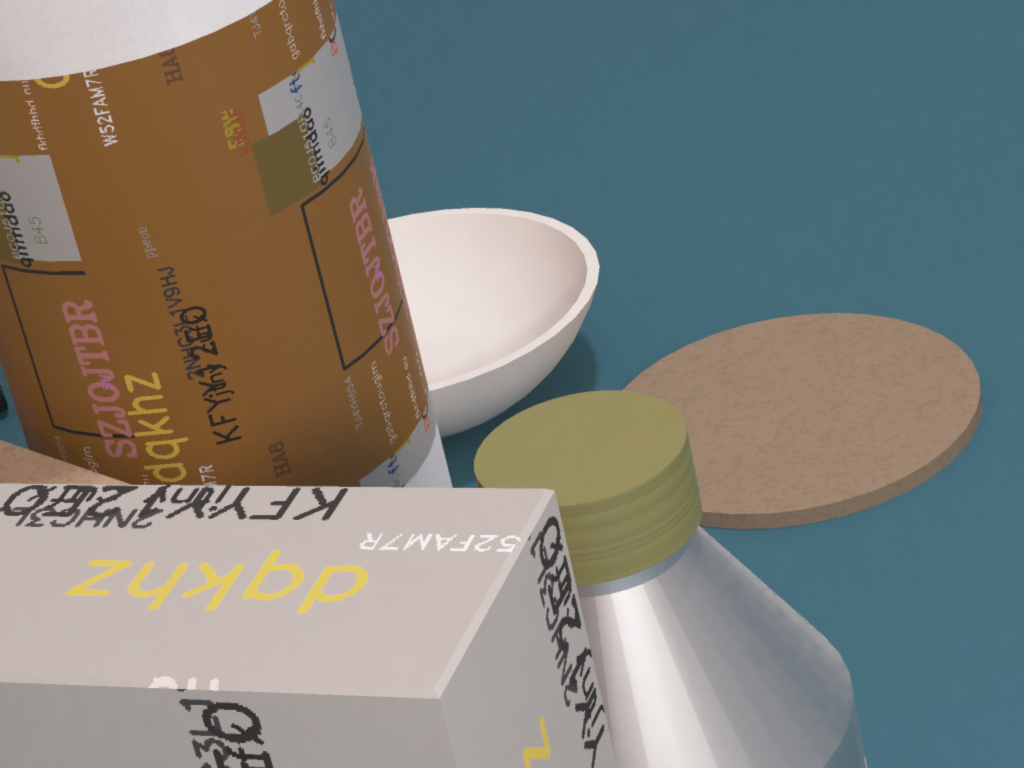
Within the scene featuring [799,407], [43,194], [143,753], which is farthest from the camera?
[799,407]

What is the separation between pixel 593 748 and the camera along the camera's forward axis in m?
0.38

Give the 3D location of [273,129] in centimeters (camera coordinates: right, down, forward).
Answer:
(-4.7, -5.0, 59.0)

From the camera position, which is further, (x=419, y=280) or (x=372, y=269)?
(x=419, y=280)

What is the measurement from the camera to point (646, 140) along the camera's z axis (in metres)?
0.86

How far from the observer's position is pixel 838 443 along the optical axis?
0.69 metres

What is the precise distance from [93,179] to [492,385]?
0.15m

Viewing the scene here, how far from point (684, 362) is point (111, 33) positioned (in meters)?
0.22

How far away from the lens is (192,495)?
1.268 feet

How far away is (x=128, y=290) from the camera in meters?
0.59

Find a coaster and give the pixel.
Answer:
[816, 414]

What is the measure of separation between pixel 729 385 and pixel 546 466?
0.32 m

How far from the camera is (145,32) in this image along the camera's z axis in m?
0.57

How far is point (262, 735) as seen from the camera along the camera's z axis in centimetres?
34.9

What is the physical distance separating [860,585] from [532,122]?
282 millimetres

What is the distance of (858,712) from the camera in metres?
0.60

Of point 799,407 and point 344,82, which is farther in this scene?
point 799,407

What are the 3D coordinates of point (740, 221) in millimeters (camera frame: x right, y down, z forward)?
(62, -44, 806)
